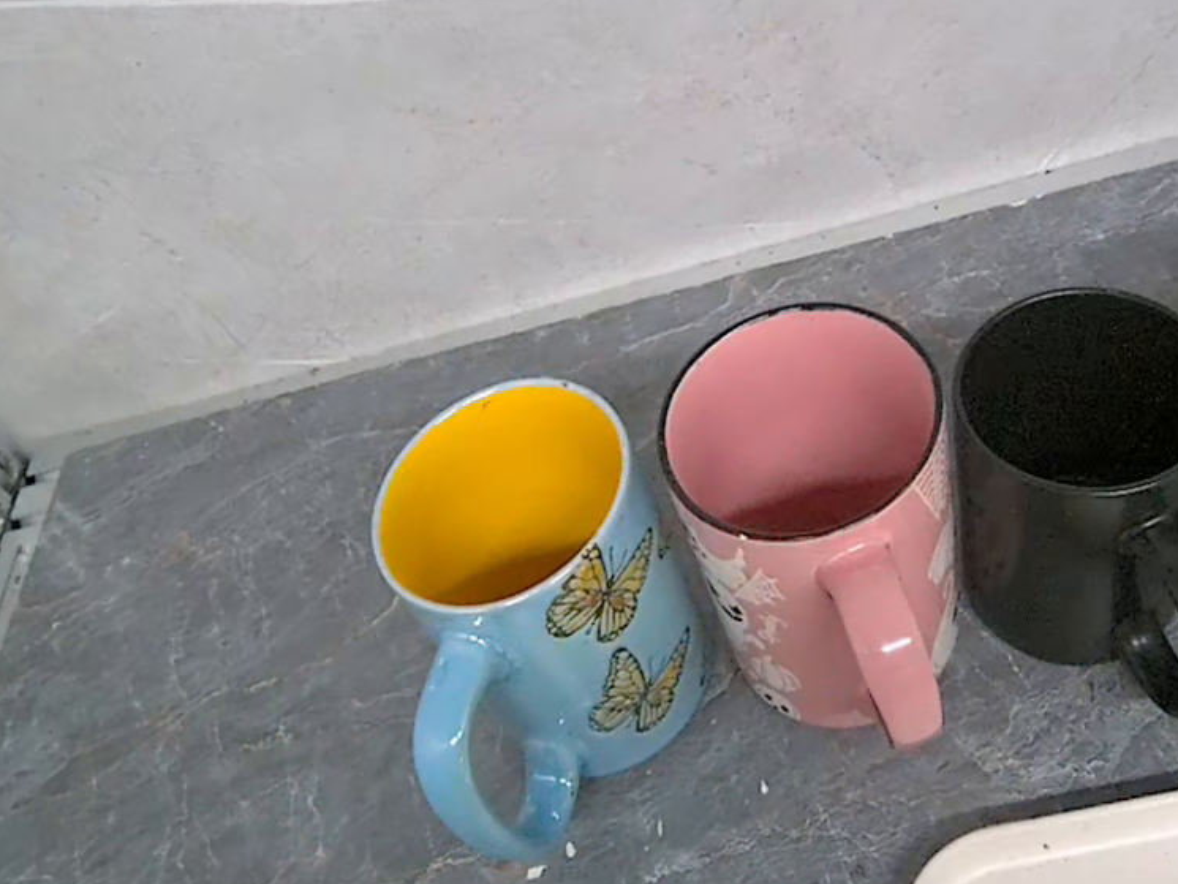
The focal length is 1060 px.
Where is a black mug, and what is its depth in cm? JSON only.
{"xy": [1083, 380], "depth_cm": 36.4}
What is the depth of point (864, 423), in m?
0.356
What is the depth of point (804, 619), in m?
0.318
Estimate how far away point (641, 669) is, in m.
0.352
